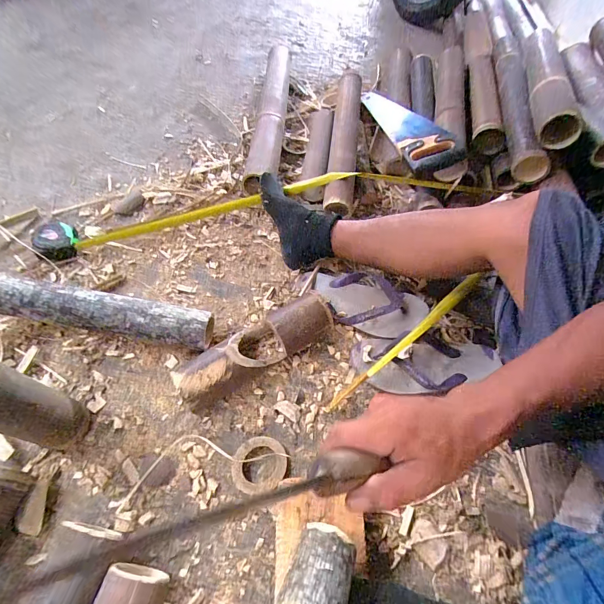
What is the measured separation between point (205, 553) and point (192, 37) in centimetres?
139.3

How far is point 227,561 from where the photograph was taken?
46.5cm

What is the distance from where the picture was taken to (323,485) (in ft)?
0.800

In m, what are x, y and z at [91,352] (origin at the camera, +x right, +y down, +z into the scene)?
(-0.366, 0.088, 0.608)

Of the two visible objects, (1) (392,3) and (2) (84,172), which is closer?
(2) (84,172)

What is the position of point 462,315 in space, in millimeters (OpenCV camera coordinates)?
(295, 25, 641)

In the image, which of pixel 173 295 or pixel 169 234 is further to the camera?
pixel 169 234

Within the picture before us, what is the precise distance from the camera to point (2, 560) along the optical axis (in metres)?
0.441

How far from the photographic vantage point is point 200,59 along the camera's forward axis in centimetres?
112.2

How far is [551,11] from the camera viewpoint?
126.0 cm

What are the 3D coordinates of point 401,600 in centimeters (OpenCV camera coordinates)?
(11.7, 35.0, 40.9)

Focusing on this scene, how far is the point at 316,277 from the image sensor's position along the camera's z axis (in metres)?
0.697

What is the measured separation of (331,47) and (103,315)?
1222 millimetres

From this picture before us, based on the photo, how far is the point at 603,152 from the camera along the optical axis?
2.159 feet

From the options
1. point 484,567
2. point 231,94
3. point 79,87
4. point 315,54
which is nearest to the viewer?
point 484,567

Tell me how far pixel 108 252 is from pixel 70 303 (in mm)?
193

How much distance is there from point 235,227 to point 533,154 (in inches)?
24.25

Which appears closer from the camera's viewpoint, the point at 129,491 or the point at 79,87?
the point at 129,491

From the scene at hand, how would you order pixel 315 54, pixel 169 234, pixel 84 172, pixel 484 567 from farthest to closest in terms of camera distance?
pixel 315 54, pixel 84 172, pixel 169 234, pixel 484 567

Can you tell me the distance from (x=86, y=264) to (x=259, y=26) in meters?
1.104

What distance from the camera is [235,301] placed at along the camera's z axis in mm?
683

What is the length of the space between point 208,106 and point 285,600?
1.123m

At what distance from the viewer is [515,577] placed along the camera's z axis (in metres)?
0.459
